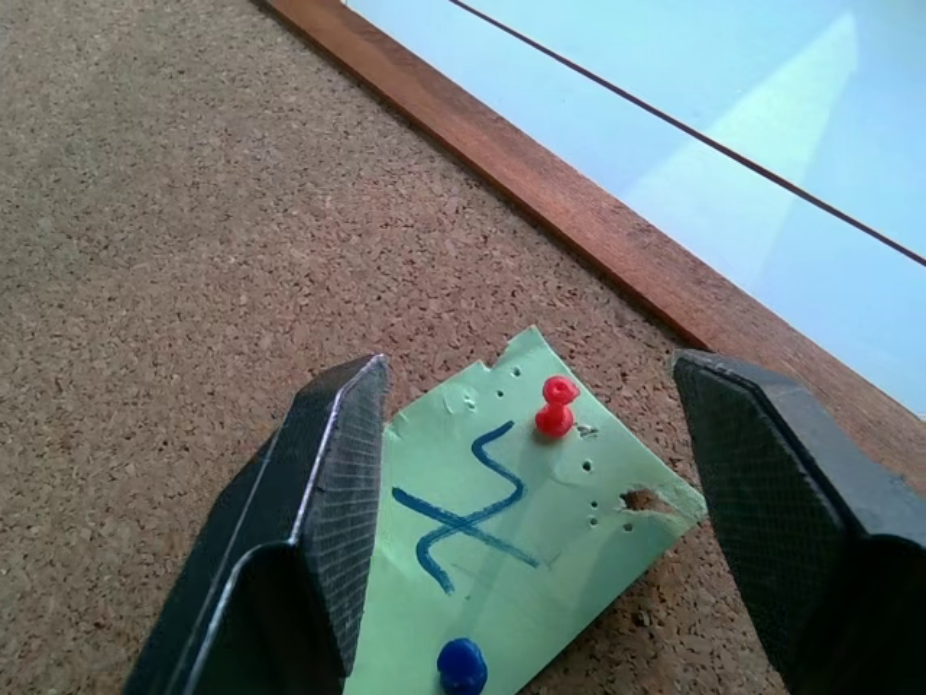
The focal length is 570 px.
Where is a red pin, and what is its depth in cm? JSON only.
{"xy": [553, 406], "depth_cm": 11.2}
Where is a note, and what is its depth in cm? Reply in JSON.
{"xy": [499, 558], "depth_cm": 10.1}
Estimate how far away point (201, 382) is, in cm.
12.1
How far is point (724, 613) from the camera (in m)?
0.096
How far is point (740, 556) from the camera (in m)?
0.080
